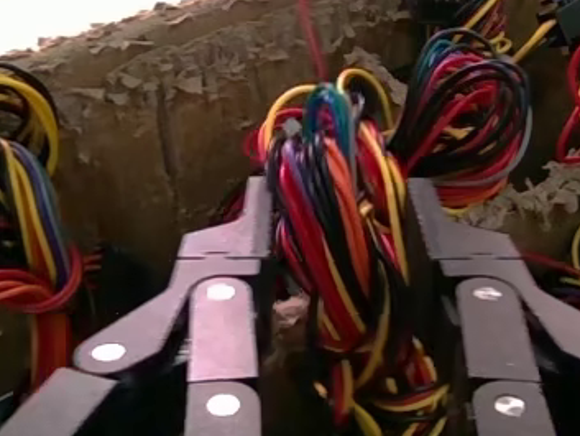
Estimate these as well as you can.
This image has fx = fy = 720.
Q: is the surface at (81, 37) closer than 29 centimeters to the camera
Write 1 for yes and 0 for no.
A: 1
Q: From the camera, how far is the surface at (419, 137), in cm?
A: Looks like 20 centimeters.
Q: Which would the camera see as farther away: the surface at (470, 366) or the surface at (206, 155)?
A: The surface at (206, 155) is farther.
Q: What's the straight distance from the surface at (419, 137) over to the surface at (206, 155), in cm?
A: The distance is about 9 centimeters.
Q: What distance separates the surface at (470, 366) from the surface at (444, 12), in cm?
A: Approximately 16 centimeters.
Q: If I'm looking through this camera, how far away is the surface at (444, 12), in cm?
A: About 23 centimeters from the camera.
Q: Which one's nearer, the surface at (22, 305) or the surface at (97, 290)?
A: Looks like the surface at (22, 305).
